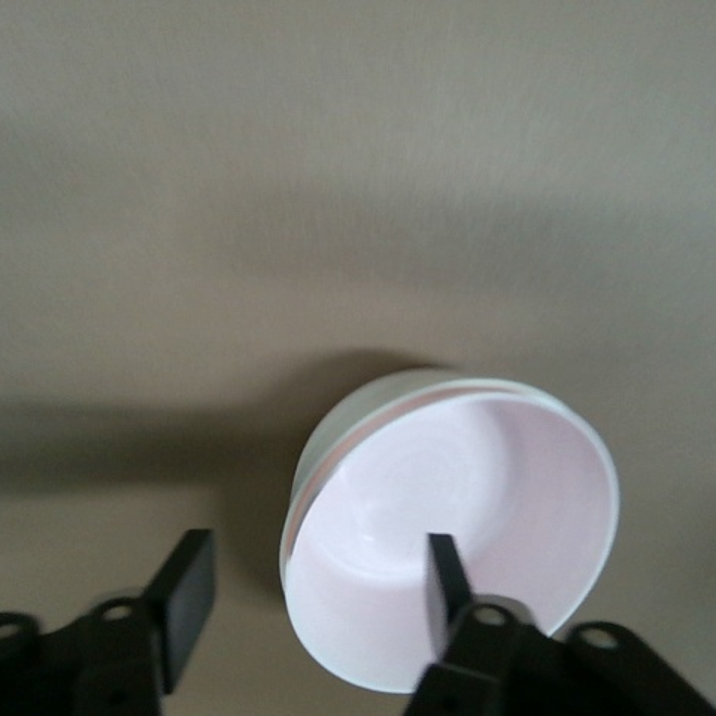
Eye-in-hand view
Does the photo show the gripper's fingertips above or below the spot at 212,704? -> In the photo, the gripper's fingertips are above the spot at 212,704.
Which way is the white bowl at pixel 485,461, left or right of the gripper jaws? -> Looks like right.
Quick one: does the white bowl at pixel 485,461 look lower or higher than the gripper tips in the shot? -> In the shot, the white bowl at pixel 485,461 appears higher than the gripper tips.
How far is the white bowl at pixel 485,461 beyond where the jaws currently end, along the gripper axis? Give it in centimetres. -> Approximately 7 centimetres.
